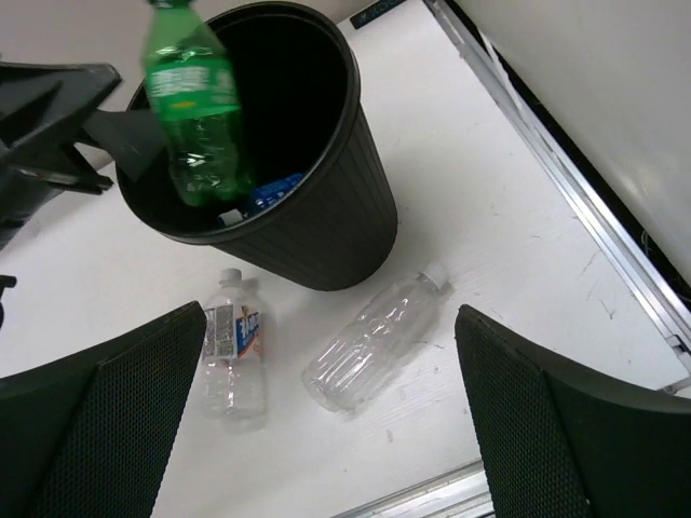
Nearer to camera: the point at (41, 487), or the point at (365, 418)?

point at (41, 487)

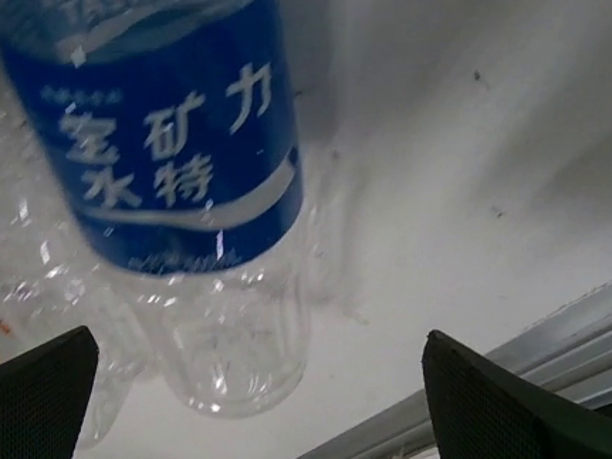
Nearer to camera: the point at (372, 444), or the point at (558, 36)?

point at (558, 36)

